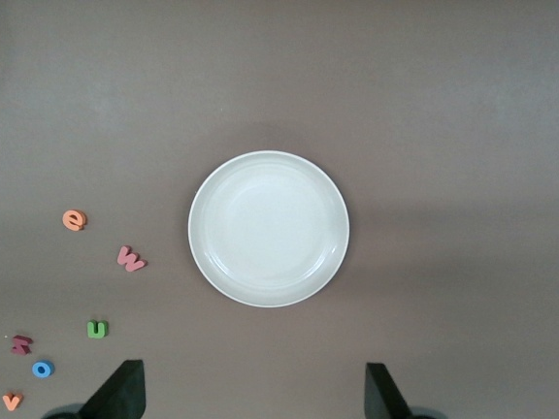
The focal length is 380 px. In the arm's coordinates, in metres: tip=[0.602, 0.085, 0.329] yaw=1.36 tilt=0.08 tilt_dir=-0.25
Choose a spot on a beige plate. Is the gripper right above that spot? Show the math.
Beige plate: at (269, 228)
Spot straight below the gripper: (272, 231)
Offset right in the image ≈ -0.005 m
Offset up in the image ≈ 0.004 m
Image right, in the arm's axes = (cos(yaw), sin(yaw)) = (cos(1.36), sin(1.36)) = (0.209, 0.978)
Image up, in the arm's axes = (-sin(yaw), cos(yaw)) = (-0.978, 0.209)
Move = offset right · image right + offset up · image up = -0.005 · (0.209, 0.978) + 0.004 · (-0.978, 0.209) = (-0.005, -0.004) m
Goal = tip + move = (0.602, 0.085) + (-0.005, -0.004) = (0.597, 0.081) m
Length of the move = √((-0.005)² + (-0.004)²) = 0.006 m
Lined up (within 0.02 m)? 0.006 < 0.02, so yes
